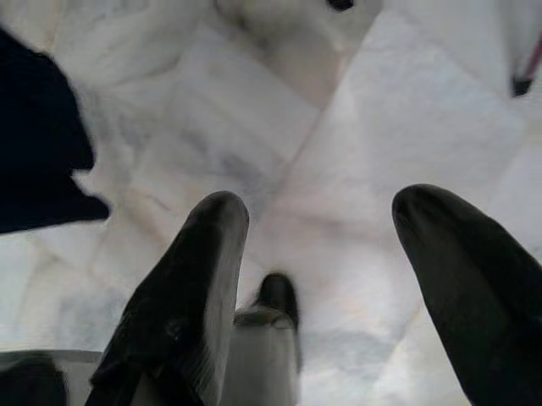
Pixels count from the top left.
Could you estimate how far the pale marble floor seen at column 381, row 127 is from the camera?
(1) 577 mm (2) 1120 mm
(1)
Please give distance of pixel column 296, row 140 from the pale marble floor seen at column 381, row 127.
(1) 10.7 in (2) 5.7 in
(2)
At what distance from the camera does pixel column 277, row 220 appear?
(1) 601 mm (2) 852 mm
(1)
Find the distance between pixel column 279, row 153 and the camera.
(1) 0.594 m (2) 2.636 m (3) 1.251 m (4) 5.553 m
(1)
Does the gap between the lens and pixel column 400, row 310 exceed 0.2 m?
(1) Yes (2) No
(1)
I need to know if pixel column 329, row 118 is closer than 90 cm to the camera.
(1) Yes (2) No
(1)
